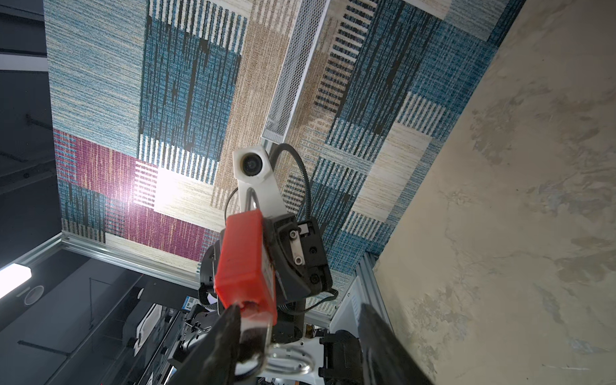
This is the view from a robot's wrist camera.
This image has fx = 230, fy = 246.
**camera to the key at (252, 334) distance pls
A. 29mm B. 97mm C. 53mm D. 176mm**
B

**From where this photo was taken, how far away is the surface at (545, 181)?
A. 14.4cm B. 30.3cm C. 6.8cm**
B

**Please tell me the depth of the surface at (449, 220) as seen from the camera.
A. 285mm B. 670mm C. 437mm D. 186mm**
C

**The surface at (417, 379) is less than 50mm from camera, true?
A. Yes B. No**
B

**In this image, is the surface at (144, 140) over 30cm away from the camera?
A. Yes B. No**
A

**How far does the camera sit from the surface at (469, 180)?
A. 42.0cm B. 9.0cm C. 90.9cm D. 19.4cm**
A

